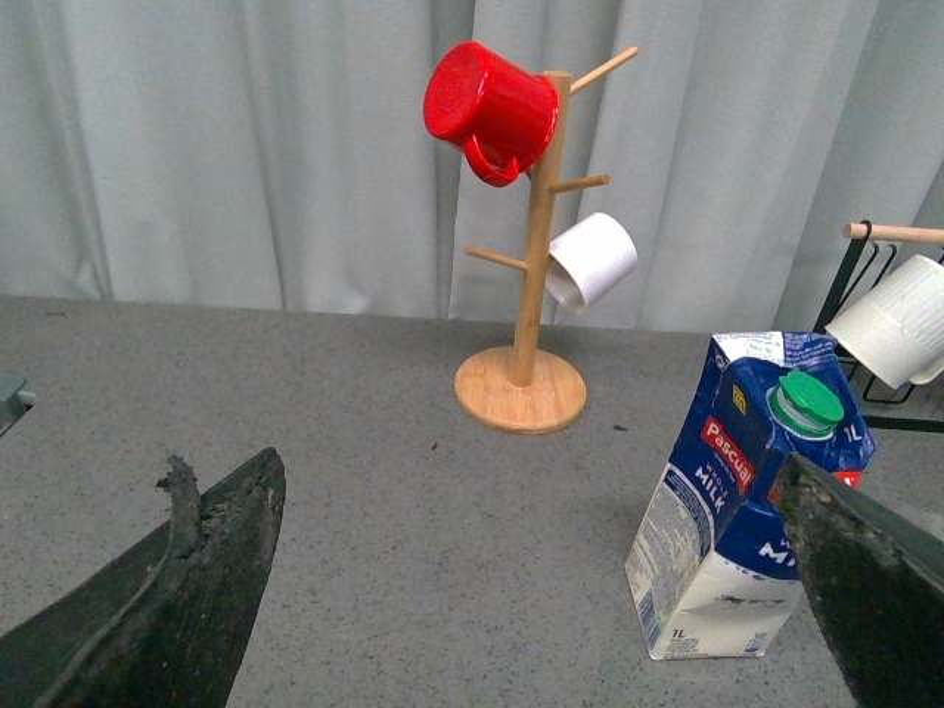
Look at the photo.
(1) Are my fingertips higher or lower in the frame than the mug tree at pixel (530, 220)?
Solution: Lower.
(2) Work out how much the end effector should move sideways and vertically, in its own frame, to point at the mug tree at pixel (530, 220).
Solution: 3.9 cm right / 7.1 cm down.
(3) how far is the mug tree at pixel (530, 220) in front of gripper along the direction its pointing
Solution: Roughly 38.9 cm.
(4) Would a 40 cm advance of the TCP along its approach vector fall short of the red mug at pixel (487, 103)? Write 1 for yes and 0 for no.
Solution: 0
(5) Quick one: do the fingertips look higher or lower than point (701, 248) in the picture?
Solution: Lower.
